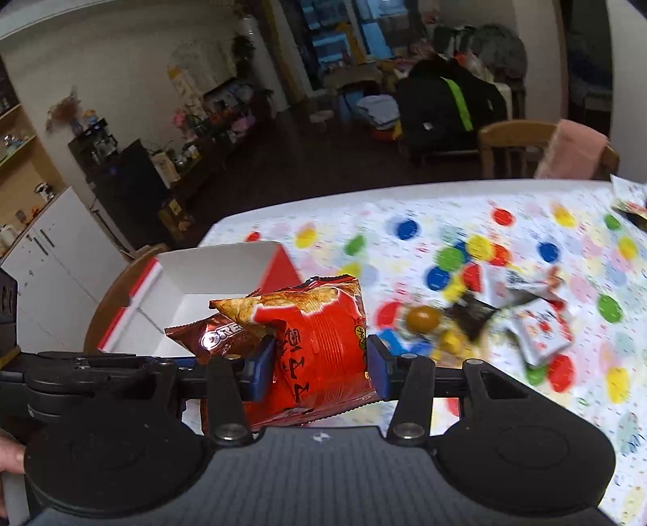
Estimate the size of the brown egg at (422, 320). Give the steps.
True size ≈ 3.5 cm
Endpoints: (419, 333), (426, 305)
Size in the image = sqrt((426 - 419)^2 + (333 - 305)^2) = 29 px
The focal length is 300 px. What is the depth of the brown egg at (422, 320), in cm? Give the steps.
Depth = focal length * true size / size in the image = 300 * 3.5 / 29 = 36.2 cm
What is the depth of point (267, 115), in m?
3.923
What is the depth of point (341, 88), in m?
2.877
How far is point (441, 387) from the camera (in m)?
0.084
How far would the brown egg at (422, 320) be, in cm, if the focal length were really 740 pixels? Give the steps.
Depth = focal length * true size / size in the image = 740 * 3.5 / 29 = 89.3 cm
